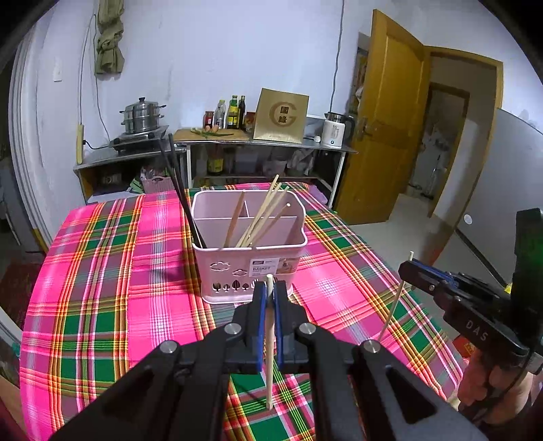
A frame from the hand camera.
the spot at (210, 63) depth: 41.7 in
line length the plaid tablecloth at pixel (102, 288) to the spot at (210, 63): 59.4 in
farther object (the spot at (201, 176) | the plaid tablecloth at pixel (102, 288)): the spot at (201, 176)
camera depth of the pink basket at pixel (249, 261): 10.3 in
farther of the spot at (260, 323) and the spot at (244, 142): the spot at (244, 142)
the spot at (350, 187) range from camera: 60.8 in
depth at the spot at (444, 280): 4.7 in
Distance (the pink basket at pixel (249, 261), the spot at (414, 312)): 12.8 in
